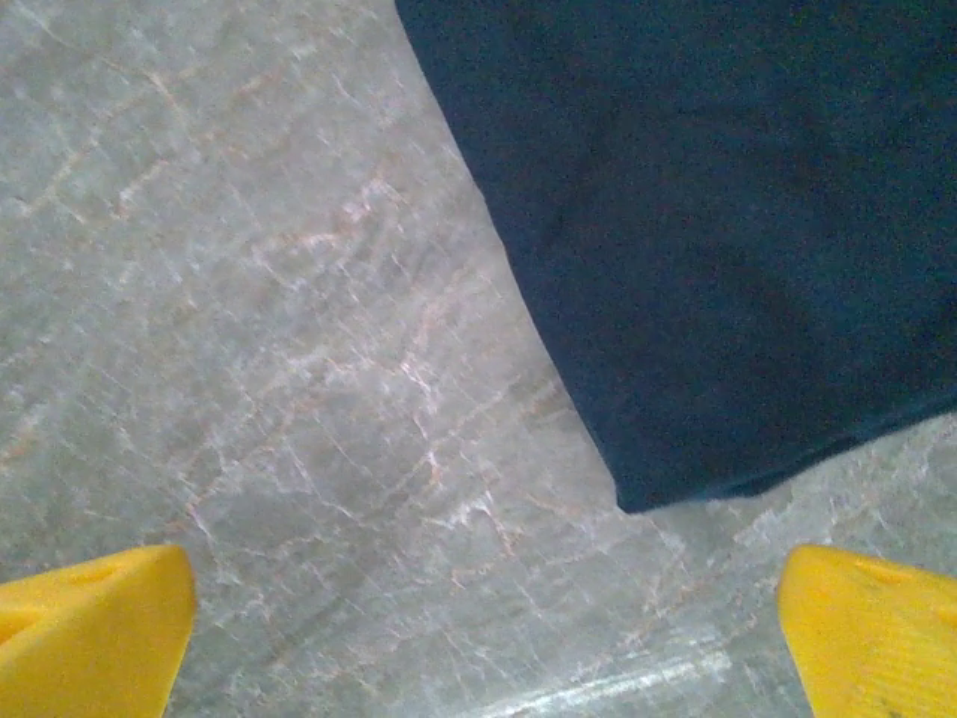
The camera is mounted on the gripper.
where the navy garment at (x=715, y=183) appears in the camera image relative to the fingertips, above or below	above
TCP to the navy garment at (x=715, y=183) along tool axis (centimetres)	16.0
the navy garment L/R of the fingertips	right
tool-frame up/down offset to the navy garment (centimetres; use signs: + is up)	+3.4
